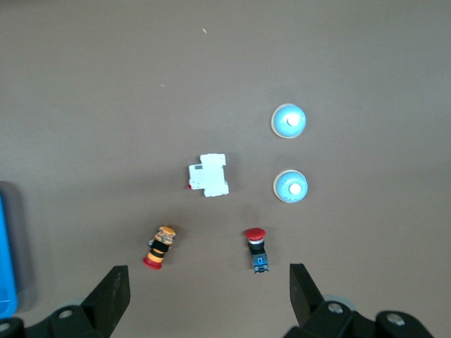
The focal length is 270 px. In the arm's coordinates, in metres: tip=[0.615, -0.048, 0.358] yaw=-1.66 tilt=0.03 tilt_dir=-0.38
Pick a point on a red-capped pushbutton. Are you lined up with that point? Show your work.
Red-capped pushbutton: pixel (256, 234)
Spot straight below the gripper: (217, 187)
Error right in the picture ~ 0.070 m
Error up in the picture ~ -0.091 m
Picture right, in the arm's axes = (cos(yaw), sin(yaw)) = (cos(-1.66), sin(-1.66)) = (-0.089, -0.996)
Picture up, in the arm's axes = (-sin(yaw), cos(yaw)) = (0.996, -0.089)
Move = error right * picture right + error up * picture up = 0.070 * (-0.089, -0.996) + (-0.091) * (0.996, -0.089) = (-0.097, -0.062) m
Target = tip + move = (0.615, -0.048) + (-0.097, -0.062) = (0.518, -0.110) m
Length of the move = sqrt((-0.097)**2 + (-0.062)**2) = 0.115 m
Lined up (within 0.02 m)? 0.115 >= 0.02, so no
